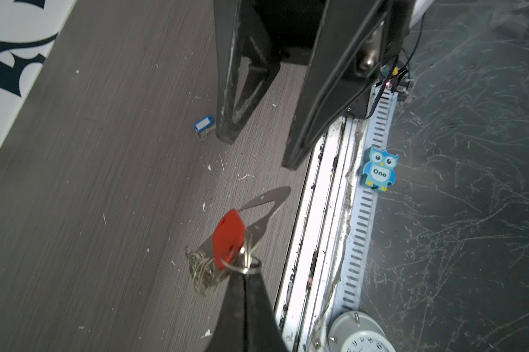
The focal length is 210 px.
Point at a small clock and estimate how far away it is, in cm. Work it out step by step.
Pixel: (355, 336)
Edge pixels: (329, 333), (383, 333)
Size in pixels = 383 − 329 = 54 px
Real size ≈ 7.6 cm
Depth = focal length × real size ÷ size in pixels = 210 × 7.6 ÷ 54 = 29.6 cm
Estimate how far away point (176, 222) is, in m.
0.424
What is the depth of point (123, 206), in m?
0.444
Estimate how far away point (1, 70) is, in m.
0.508
